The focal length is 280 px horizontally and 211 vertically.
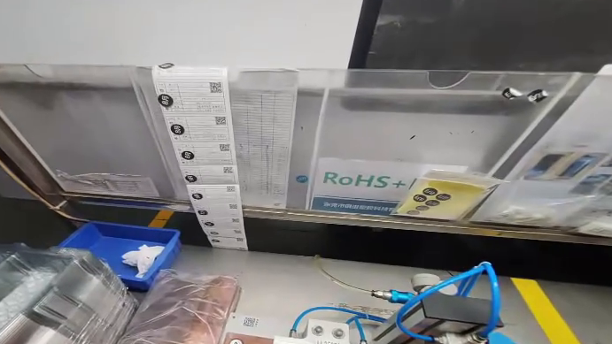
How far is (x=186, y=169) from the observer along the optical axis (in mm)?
447

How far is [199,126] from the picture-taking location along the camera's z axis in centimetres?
39.9

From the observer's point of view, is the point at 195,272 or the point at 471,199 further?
the point at 195,272

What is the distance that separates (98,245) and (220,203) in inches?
14.39

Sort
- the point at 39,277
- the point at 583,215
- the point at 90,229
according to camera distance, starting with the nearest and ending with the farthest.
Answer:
the point at 39,277, the point at 583,215, the point at 90,229

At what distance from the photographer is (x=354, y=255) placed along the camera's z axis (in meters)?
1.60

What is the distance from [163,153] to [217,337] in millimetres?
420

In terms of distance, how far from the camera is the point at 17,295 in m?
0.30

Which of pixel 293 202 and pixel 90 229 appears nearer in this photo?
pixel 293 202

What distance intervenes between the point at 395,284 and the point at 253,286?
0.30 m

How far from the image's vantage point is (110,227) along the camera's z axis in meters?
0.60

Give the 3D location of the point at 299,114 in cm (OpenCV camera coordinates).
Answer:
(-1.2, -9.8, 40.7)

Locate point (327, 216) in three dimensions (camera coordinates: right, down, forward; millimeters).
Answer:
(39, 111, 515)

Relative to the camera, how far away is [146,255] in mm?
502

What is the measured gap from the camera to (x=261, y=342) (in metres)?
0.35

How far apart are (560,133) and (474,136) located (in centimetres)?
8.9

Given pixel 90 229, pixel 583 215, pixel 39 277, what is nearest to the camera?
pixel 39 277

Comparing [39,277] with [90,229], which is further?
[90,229]

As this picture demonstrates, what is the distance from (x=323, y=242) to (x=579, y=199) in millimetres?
1324

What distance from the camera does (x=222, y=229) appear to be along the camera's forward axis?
1.832 feet

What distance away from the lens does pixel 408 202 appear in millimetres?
488

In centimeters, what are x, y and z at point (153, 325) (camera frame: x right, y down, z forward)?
(-26.2, 35.1, 39.1)

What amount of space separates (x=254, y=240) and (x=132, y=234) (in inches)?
48.01
